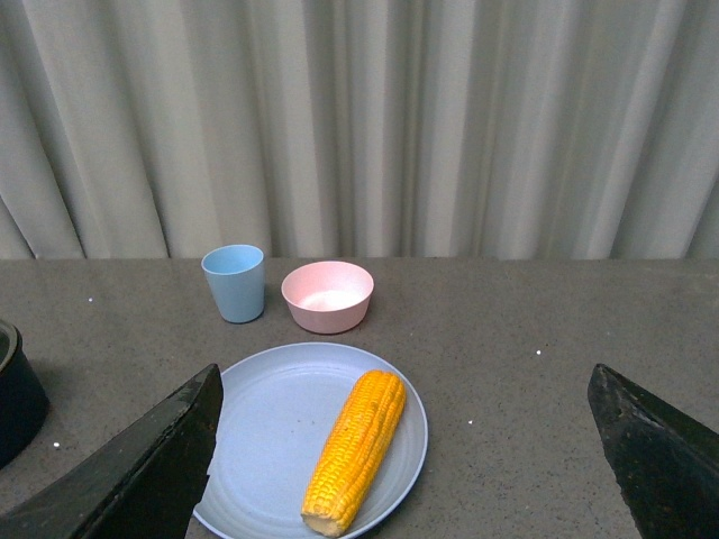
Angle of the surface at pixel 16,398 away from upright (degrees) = 4°
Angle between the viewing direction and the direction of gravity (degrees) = 60°
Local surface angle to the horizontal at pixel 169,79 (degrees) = 88°
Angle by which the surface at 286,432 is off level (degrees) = 2°
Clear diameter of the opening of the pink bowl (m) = 0.11 m
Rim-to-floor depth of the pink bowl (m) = 0.04 m
